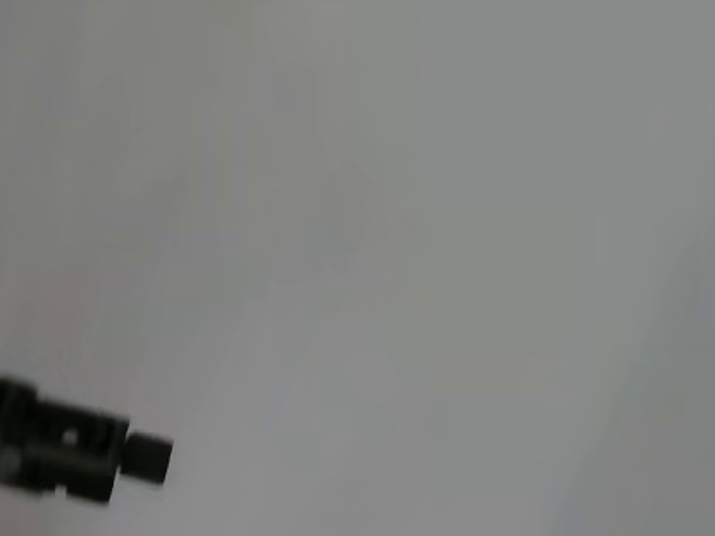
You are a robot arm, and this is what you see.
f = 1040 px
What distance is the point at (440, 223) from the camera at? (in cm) 59.7 centimeters
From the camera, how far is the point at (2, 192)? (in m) 0.917 meters
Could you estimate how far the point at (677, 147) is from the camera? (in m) 0.511 meters
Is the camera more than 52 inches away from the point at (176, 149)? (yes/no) no
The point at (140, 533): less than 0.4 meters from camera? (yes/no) no
